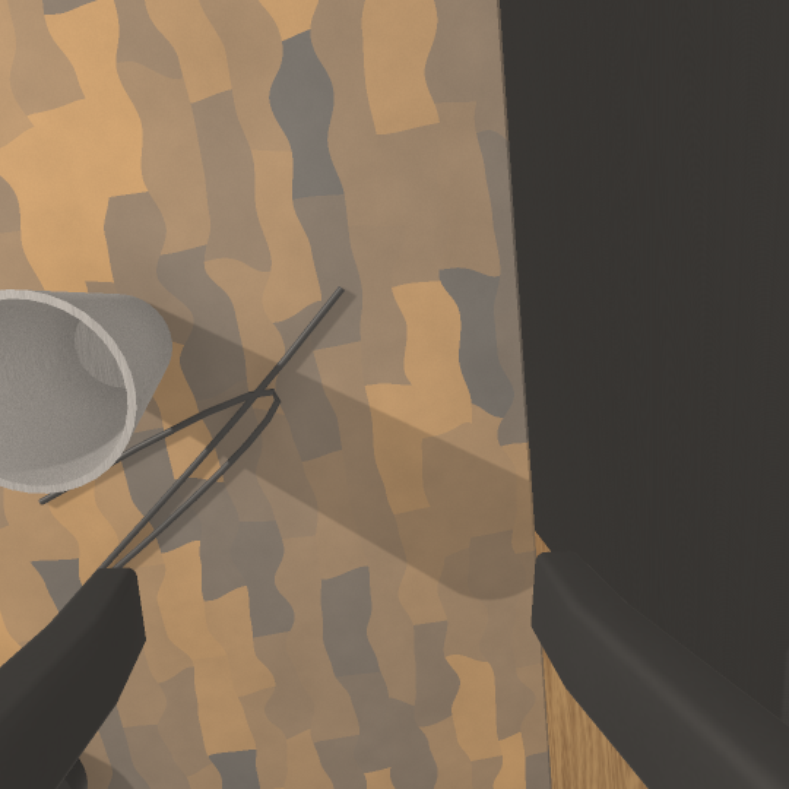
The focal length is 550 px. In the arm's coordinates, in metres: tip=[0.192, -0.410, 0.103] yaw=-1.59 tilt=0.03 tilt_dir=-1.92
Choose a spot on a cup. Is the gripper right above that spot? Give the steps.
Cup: pixel (41, 383)
Spot straight below the gripper: (319, 377)
Offset right in the picture ~ -0.125 m
Offset up in the picture ~ 0.013 m
Picture right, in the arm's axes = (cos(yaw), sin(yaw)) = (cos(-1.59), sin(-1.59)) = (-0.019, -1.000)
Picture up, in the arm's axes = (-sin(yaw), cos(yaw)) = (1.000, -0.019)
Move = offset right * picture right + offset up * picture up = -0.125 * (-0.019, -1.000) + 0.013 * (1.000, -0.019) = (0.015, 0.125) m
Target = tip + move = (0.192, -0.410) + (0.015, 0.125) = (0.207, -0.285) m
Distance to move = sqrt(0.015**2 + 0.125**2) = 0.126 m
Lined up (within 0.02 m)? 0.126 >= 0.02, so no
